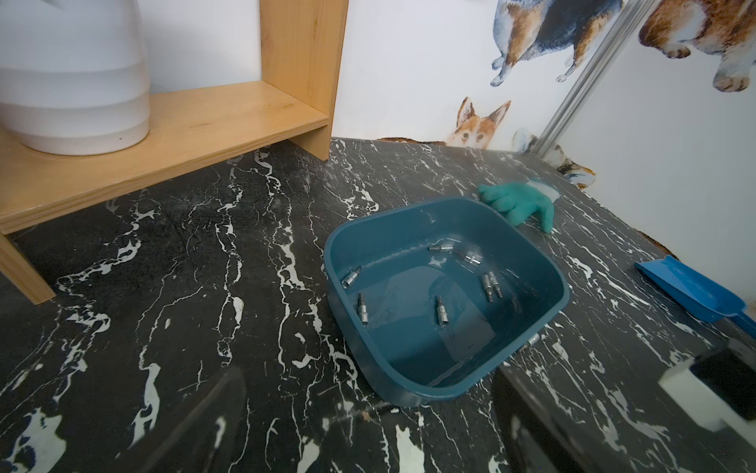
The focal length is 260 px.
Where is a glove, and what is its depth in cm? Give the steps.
Position in the image: (516, 199)
Endpoints: (479, 193), (554, 209)
Size in the image = √((554 − 479)² + (209 − 193)²) = 77 px
Actual size ≈ 14.3 cm
Distance = focal length × actual size ÷ size in the image = 260 × 14.3 ÷ 77 = 48.3 cm
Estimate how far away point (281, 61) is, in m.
0.420
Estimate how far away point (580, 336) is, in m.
0.322
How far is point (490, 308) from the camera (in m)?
0.314
